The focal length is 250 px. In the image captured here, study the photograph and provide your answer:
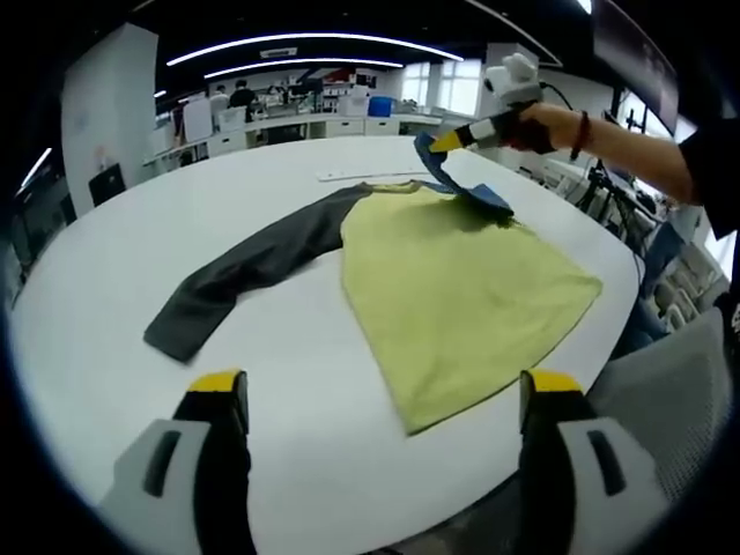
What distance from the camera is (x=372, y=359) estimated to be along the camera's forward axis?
19.9cm

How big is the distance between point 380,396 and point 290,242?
0.23m

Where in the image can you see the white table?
(104,301)

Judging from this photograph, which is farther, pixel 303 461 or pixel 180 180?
pixel 180 180

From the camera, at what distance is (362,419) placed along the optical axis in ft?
0.51

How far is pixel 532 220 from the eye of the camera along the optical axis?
451mm

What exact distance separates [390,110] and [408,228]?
8.605ft

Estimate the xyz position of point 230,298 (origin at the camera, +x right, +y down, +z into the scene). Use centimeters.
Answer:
(-16.6, 3.0, 23.2)

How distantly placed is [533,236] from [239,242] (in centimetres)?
50.1

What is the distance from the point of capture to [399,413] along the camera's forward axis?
162 millimetres

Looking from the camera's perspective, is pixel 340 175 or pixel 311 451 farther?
pixel 340 175

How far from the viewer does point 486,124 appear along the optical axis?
0.816 feet

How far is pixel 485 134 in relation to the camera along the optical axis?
25.5 centimetres

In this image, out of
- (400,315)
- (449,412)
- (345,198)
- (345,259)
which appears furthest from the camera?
(345,198)

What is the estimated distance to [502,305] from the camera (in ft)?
0.82

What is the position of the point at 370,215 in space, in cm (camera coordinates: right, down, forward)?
(-1.6, -9.1, 38.6)

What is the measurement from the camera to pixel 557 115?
20.2 cm

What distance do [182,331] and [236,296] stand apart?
78 millimetres
